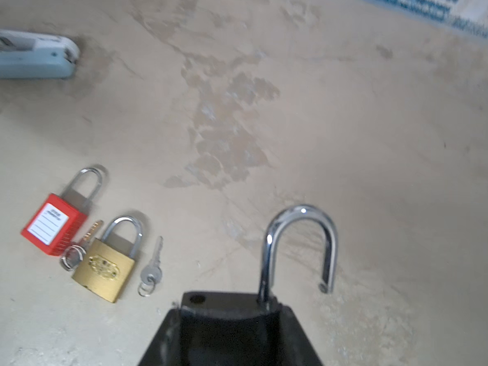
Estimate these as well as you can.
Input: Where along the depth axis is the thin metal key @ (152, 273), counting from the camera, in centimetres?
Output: 27.3
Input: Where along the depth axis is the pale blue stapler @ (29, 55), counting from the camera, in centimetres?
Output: 32.6
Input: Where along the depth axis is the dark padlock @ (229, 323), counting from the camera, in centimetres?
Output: 8.2
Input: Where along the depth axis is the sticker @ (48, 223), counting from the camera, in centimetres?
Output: 27.1
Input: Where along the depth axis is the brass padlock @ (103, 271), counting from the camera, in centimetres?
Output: 25.9
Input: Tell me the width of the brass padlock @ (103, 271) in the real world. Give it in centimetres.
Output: 4.6
